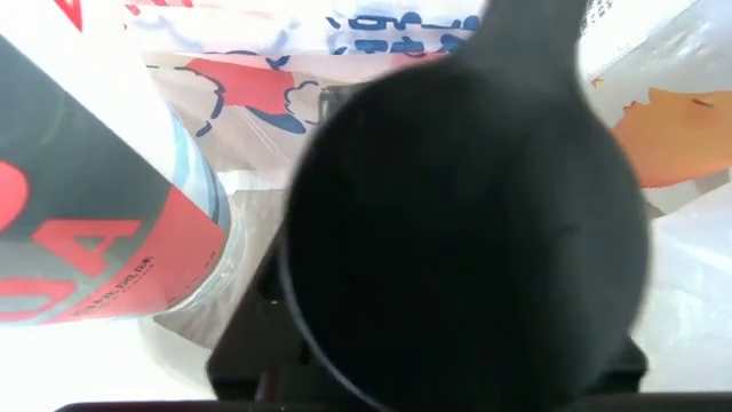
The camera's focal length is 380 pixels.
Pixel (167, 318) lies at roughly 147 mm from the camera.
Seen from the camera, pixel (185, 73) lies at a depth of 145 mm.
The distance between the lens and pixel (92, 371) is 140 mm.
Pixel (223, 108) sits 149 mm from the camera.
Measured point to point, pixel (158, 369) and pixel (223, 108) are 105 mm apart.
